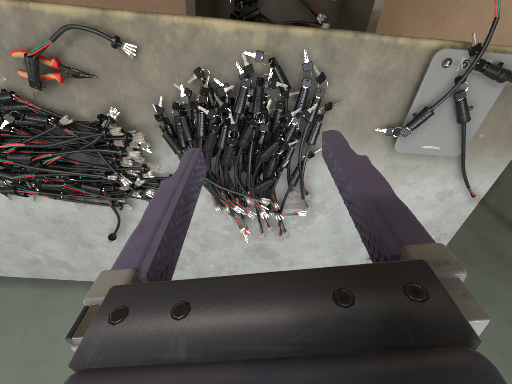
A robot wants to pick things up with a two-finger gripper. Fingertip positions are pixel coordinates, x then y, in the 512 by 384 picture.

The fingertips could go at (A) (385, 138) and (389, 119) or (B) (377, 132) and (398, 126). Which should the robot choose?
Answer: A

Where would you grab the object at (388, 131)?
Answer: [[384, 140], [389, 118]]

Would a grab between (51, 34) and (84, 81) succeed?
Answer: Yes

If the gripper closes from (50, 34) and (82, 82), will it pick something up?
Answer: Yes

